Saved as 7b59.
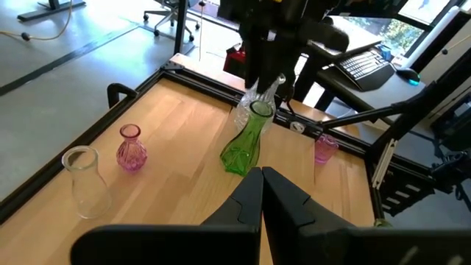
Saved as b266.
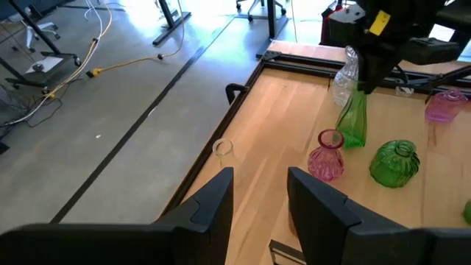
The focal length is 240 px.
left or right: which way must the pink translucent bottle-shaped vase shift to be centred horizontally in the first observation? right
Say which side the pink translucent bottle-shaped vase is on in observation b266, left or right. right
